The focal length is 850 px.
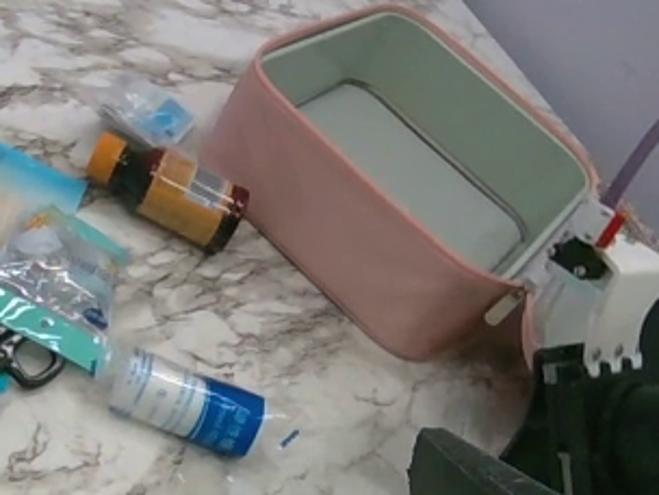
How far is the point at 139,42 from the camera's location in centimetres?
66.9

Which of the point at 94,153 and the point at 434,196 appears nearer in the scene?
the point at 94,153

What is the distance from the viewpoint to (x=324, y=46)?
26.01 inches

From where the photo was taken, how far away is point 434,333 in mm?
563

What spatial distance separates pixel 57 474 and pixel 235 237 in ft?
0.749

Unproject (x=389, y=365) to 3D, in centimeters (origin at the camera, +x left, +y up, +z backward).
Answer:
(-3.8, -7.8, -56.4)

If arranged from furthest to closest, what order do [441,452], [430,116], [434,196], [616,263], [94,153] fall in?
[430,116] → [434,196] → [94,153] → [616,263] → [441,452]

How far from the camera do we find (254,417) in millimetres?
434

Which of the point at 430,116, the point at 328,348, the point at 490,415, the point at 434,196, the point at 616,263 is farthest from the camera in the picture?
the point at 430,116

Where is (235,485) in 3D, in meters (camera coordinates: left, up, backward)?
(0.049, -0.125, -0.438)

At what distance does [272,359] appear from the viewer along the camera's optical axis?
0.514 m

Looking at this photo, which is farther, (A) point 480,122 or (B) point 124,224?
(A) point 480,122

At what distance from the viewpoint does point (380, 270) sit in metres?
0.549

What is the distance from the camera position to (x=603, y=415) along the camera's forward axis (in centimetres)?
42.3

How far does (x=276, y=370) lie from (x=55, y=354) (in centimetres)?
14.1

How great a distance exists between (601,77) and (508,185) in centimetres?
28.5

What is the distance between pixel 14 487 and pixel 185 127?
0.315 meters

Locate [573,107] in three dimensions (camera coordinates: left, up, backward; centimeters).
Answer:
(-26.0, 14.8, -99.6)

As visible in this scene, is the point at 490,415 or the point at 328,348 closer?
the point at 328,348

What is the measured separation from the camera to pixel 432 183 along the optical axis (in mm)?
734

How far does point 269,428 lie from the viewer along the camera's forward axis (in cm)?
47.5

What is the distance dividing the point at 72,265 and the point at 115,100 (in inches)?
6.74

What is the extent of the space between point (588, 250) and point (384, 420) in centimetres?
16.4
